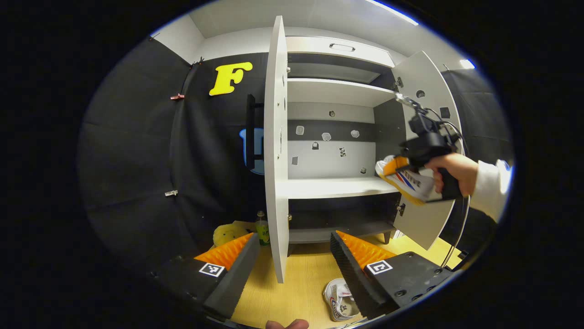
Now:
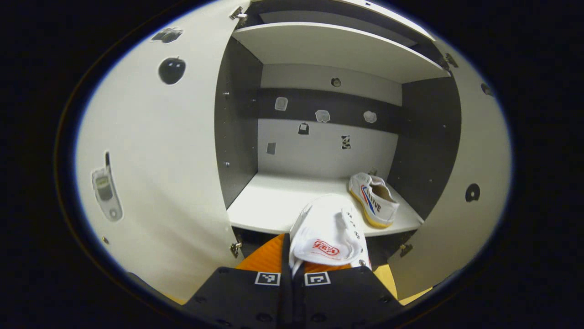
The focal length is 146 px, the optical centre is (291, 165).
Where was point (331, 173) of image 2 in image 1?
[336, 173]
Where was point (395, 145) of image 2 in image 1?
[375, 150]
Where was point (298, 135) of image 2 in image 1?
[312, 150]
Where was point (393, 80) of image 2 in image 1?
[367, 106]
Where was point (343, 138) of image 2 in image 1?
[340, 149]
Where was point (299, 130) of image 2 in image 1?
[312, 147]
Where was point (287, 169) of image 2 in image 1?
[307, 173]
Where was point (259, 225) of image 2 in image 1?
[308, 193]
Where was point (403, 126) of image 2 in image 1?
[377, 136]
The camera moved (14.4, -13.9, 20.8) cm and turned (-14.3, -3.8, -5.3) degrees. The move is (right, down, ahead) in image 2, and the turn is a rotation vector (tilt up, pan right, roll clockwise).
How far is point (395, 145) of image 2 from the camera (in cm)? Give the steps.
Match in image 1: (375, 150)
Lens distortion: too large to triangulate
Depth by eye ≈ 41.1 cm
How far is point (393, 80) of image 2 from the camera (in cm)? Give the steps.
Match in image 1: (367, 106)
Lens distortion: too large to triangulate
Depth by eye ≈ 31.9 cm
